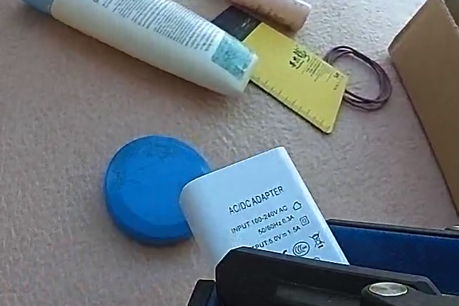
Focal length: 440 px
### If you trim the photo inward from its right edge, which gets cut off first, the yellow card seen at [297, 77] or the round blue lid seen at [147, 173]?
the yellow card

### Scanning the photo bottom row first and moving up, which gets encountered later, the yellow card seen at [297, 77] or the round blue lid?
the yellow card

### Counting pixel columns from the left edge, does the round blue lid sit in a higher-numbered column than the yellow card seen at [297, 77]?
no

